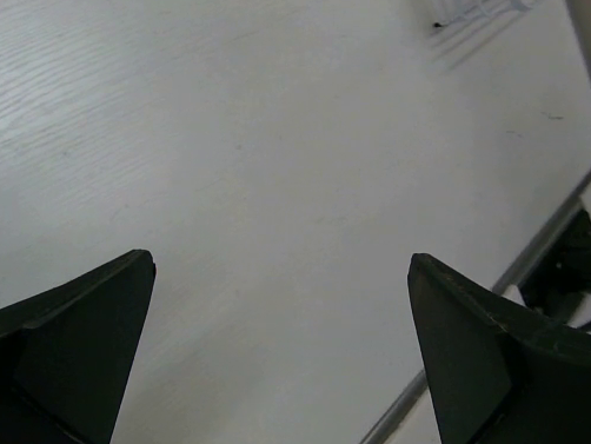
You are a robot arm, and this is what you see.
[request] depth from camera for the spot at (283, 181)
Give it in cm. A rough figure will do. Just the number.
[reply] 41
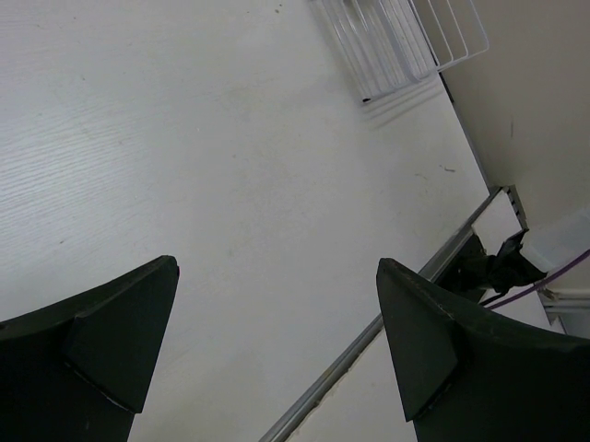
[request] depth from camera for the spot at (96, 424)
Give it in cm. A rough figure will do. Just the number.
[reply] 9
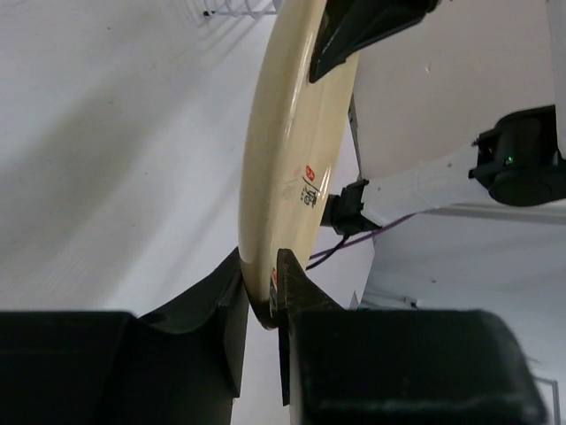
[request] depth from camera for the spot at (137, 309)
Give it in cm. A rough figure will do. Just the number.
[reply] 35
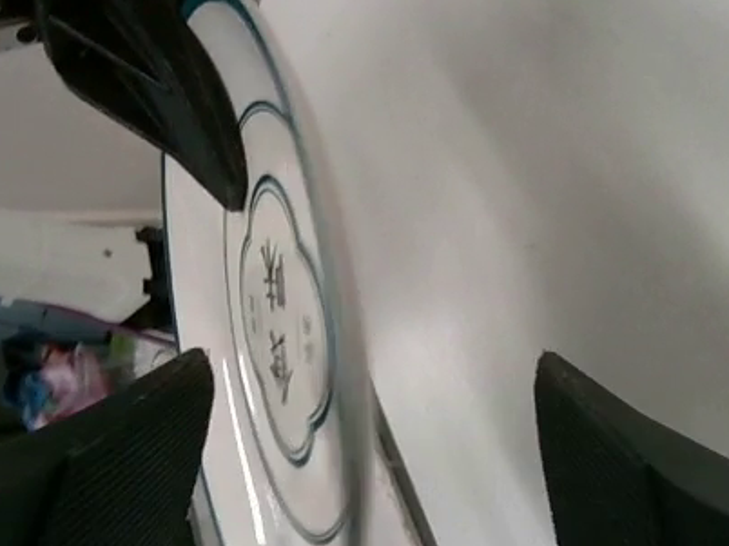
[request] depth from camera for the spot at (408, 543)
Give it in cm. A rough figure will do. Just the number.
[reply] 50
